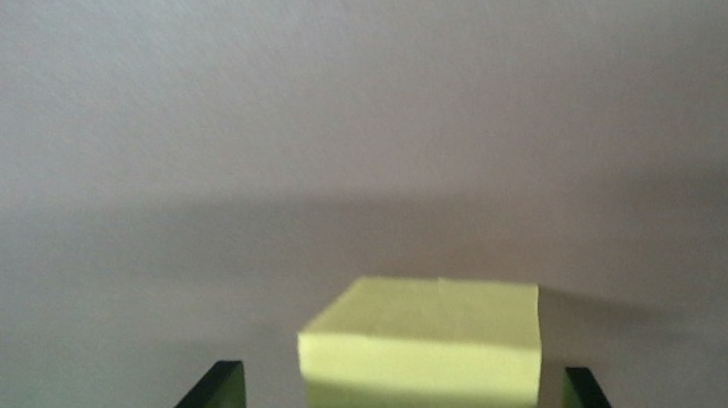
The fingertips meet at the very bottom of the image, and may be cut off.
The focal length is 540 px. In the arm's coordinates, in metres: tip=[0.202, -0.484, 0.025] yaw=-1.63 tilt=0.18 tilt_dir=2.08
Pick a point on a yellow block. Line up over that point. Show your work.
Yellow block: at (420, 368)
Going straight down, the gripper lands at: (404, 393)
Offset right in the image ≈ 0.010 m
Offset up in the image ≈ 0.022 m
Image right, in the arm's axes = (cos(yaw), sin(yaw)) = (cos(-1.63), sin(-1.63)) = (-0.059, -0.998)
Image up, in the arm's axes = (-sin(yaw), cos(yaw)) = (0.998, -0.059)
Move = offset right × image right + offset up × image up = 0.010 × (-0.059, -0.998) + 0.022 × (0.998, -0.059) = (0.021, -0.011) m
New position = tip + move = (0.202, -0.484) + (0.021, -0.011) = (0.223, -0.495) m
Length of the move = √(0.021² + (-0.011)²) = 0.024 m
Lined up to begin with (within 0.02 m)? 0.024 ≥ 0.02, so no
